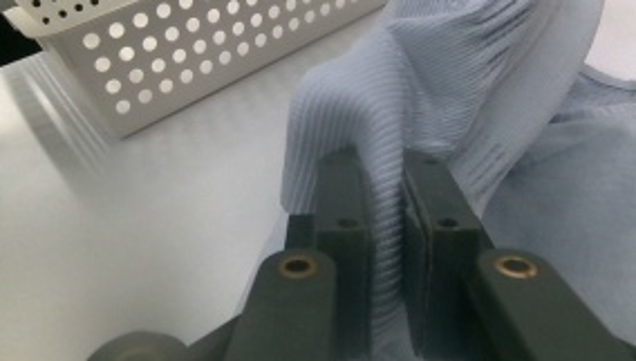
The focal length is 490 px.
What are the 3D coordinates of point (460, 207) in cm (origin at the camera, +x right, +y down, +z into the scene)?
(2.4, 0.5, 8.3)

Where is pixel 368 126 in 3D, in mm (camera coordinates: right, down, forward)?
(12, -13, 119)

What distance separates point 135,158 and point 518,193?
0.225 m

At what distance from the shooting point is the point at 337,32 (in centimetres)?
38.4

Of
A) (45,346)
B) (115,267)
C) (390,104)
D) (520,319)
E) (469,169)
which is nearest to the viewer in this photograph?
(520,319)

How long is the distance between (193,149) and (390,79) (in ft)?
0.663

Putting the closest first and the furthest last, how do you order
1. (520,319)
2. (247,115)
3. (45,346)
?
(520,319) < (45,346) < (247,115)

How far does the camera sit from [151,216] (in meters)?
0.269

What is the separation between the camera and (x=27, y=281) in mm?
251

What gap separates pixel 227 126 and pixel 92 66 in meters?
0.085

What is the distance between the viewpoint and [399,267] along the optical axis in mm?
93

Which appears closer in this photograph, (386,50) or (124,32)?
(386,50)

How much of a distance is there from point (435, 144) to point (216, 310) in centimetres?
13.4

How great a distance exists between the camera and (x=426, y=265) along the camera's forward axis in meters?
0.078

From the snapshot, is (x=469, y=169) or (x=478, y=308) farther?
(x=469, y=169)

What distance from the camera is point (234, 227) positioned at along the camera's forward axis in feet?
0.834

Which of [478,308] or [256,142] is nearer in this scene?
[478,308]

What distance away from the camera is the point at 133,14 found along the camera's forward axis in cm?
27.9

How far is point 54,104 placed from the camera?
0.369 metres

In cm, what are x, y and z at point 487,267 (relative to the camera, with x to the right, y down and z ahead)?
(2.4, 1.3, 7.0)

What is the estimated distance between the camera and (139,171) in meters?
0.298

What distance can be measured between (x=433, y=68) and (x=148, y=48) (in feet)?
0.717

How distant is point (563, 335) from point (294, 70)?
317 mm
